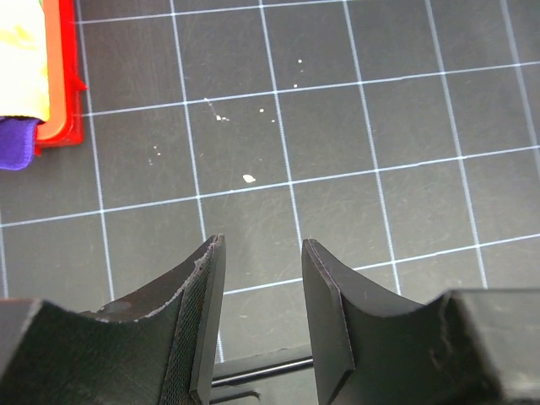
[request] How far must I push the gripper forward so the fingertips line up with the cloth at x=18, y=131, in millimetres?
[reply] approx. 141 mm
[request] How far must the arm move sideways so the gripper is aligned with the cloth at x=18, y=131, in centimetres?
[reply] 20.6 cm to the left
